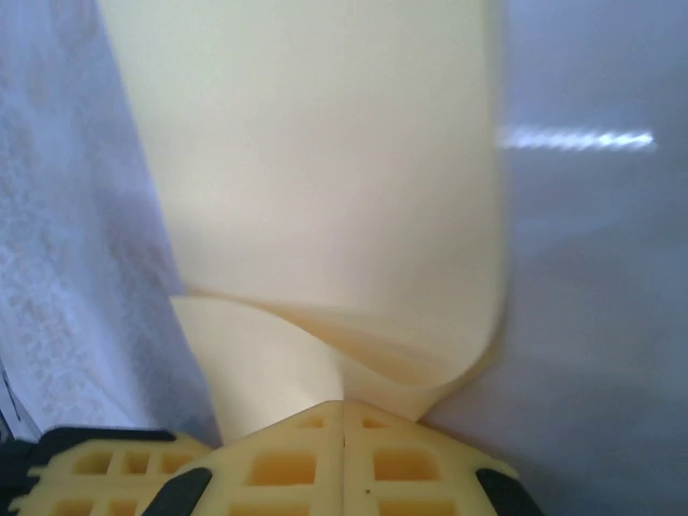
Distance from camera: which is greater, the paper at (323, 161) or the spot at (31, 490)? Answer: I'd go with the spot at (31, 490).
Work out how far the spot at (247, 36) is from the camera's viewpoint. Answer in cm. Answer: Depth: 8.3 centimeters.
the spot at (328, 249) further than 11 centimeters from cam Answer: No
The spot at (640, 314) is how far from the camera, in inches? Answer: Roughly 2.0 inches from the viewpoint.
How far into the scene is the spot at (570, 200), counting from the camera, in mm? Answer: It's about 54 millimeters away.
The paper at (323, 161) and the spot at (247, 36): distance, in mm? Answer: 30 millimeters or so.
